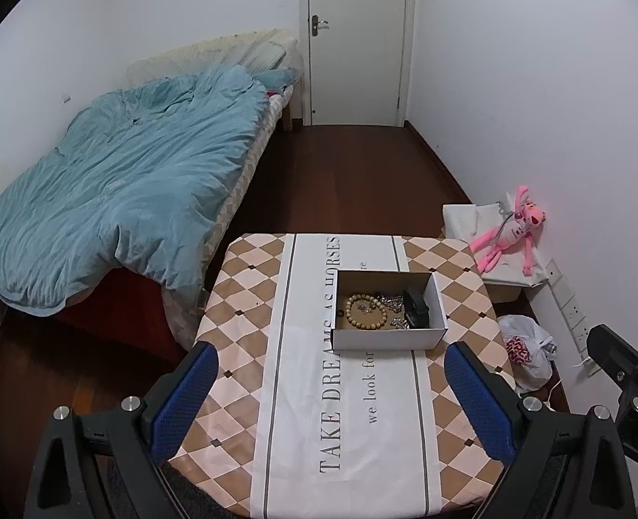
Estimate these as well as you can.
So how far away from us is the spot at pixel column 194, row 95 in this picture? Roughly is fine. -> I'd estimate 149 centimetres.
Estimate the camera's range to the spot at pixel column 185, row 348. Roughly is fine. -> The camera is 64 centimetres from the spot at pixel column 185, row 348.
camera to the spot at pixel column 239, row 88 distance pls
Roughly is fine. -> The camera is 132 centimetres from the spot at pixel column 239, row 88.
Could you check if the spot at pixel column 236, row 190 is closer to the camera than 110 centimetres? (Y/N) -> Y
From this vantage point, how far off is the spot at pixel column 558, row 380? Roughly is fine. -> 67 centimetres or so.
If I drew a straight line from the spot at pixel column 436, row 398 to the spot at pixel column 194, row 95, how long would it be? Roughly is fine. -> Close to 197 centimetres.
